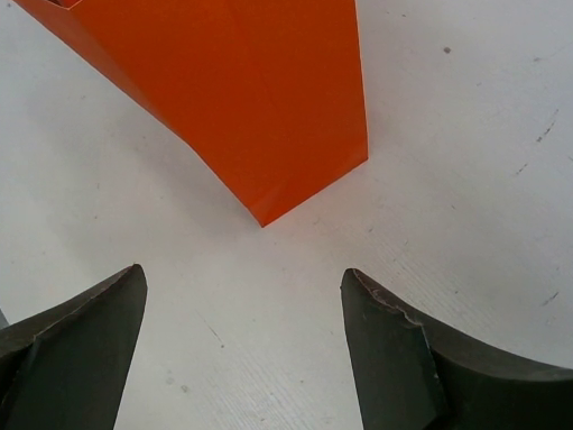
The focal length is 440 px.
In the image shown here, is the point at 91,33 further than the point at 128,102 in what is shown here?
No

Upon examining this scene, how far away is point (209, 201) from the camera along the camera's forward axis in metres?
0.409

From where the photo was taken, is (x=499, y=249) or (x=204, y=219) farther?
(x=204, y=219)

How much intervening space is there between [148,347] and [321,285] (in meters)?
0.162

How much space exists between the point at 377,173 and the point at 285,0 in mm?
211

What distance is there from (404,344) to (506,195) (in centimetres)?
31.4

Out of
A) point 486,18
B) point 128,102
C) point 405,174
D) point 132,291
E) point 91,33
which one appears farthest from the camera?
point 128,102

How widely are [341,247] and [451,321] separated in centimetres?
10.2

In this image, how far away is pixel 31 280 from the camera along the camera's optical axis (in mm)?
422

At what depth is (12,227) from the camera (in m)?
0.446

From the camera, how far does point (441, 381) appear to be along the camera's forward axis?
7.1 centimetres

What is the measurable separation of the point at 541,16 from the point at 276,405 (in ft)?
1.321

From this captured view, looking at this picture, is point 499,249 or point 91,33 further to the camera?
point 499,249

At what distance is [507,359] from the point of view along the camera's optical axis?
0.255 ft

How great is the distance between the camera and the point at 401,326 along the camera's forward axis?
0.310 ft

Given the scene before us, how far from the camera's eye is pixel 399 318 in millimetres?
99

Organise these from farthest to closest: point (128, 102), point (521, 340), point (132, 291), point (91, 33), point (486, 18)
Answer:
point (128, 102)
point (486, 18)
point (521, 340)
point (91, 33)
point (132, 291)

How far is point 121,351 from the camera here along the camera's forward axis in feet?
0.399

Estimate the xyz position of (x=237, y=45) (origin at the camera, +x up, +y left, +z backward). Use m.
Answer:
(0.079, 0.023, -0.205)

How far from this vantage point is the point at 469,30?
16.10 inches

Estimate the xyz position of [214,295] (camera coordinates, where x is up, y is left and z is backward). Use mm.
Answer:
(-71, 63, -381)

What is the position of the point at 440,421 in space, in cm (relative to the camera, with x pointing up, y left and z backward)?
(-3.3, -2.5, -7.1)

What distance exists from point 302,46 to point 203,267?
0.738 feet
